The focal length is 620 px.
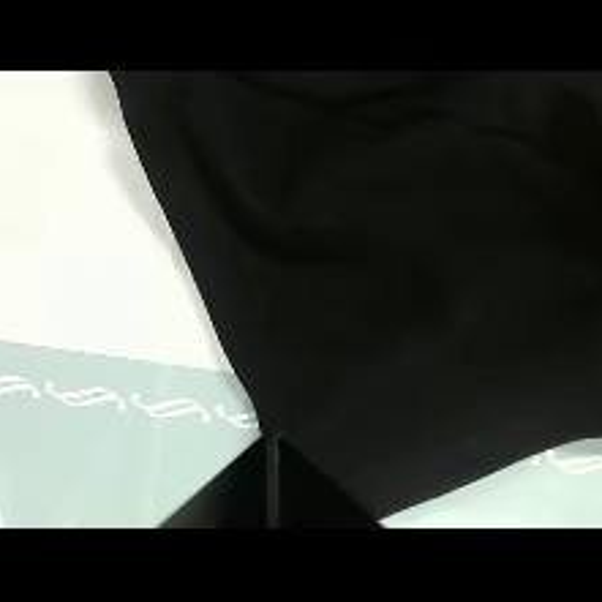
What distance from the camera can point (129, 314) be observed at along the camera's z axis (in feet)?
0.840

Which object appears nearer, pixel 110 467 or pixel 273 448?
pixel 273 448

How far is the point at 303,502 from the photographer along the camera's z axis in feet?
0.465

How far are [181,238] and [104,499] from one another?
12.5 centimetres

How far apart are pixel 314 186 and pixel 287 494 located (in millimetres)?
136

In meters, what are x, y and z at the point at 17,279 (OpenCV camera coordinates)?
(-0.115, -0.009, 0.248)

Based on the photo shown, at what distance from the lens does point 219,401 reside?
26.8 centimetres

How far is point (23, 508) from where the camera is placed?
0.272 metres

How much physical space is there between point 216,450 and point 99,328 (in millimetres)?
74

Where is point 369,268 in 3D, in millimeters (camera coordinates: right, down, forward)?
(28, -13, 258)

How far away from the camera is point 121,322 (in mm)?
256

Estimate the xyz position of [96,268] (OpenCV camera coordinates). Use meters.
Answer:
(-0.083, -0.013, 0.250)

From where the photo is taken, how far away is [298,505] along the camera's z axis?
0.460 feet

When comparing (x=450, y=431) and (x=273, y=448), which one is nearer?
(x=273, y=448)

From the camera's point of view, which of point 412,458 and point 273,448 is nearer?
point 273,448

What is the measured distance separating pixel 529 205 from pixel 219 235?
12.5cm

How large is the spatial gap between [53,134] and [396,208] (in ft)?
0.449

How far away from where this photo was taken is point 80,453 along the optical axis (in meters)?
0.268

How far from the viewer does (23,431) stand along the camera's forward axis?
26.4cm

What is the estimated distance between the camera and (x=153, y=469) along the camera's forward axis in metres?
0.272

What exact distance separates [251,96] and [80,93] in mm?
64
